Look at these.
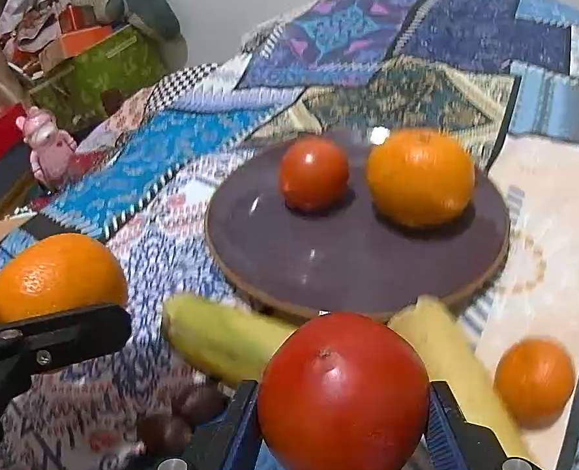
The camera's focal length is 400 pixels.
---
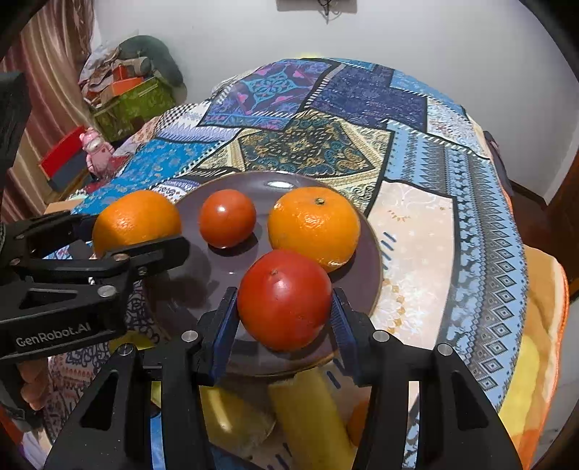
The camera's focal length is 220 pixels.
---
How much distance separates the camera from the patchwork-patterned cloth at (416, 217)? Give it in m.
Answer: 0.191
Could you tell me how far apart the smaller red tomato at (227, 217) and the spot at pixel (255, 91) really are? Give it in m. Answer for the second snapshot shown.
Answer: 0.367
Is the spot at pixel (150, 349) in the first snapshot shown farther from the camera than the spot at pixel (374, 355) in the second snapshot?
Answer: yes
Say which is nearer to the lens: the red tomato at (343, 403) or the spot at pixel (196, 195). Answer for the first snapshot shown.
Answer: red tomato at (343, 403)
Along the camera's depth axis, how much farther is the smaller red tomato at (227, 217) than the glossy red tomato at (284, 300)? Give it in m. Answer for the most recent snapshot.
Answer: 0.069
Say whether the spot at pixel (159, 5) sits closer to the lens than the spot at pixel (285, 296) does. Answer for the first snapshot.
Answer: no
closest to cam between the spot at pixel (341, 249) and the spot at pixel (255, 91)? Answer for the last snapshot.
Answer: spot at pixel (341, 249)
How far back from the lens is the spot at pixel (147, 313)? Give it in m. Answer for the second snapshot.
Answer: 0.147
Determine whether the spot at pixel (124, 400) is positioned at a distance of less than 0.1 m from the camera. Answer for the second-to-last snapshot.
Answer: no
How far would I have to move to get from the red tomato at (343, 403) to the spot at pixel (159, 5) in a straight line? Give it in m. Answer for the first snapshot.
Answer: 1.691
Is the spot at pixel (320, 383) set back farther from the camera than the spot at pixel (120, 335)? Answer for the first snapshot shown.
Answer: no
